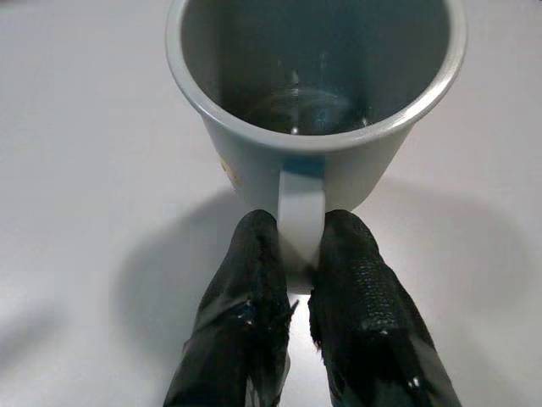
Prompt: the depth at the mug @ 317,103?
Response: 16.6 centimeters

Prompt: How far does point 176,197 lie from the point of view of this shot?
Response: 19.2 centimeters

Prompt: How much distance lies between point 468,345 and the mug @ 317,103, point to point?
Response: 13.6 centimeters

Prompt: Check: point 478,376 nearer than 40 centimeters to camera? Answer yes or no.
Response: Yes

